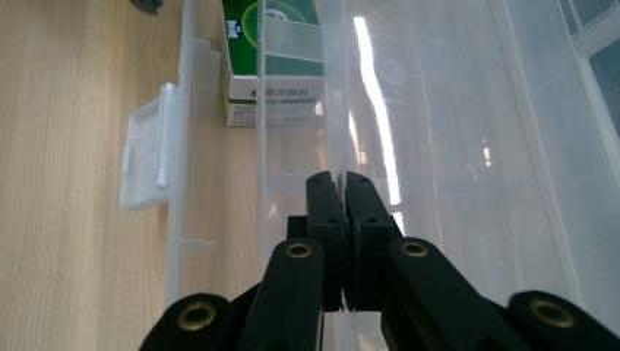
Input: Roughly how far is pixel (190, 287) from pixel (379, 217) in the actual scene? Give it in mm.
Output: 207 millimetres
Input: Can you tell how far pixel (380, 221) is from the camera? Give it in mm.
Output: 80 millimetres
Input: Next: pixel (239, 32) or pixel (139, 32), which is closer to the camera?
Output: Pixel (239, 32)
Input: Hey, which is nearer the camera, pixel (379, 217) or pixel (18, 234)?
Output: Pixel (379, 217)
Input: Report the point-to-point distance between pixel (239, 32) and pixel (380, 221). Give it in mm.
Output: 199 millimetres
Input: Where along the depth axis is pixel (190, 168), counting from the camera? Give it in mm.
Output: 267 millimetres
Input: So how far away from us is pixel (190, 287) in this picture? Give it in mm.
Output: 242 millimetres
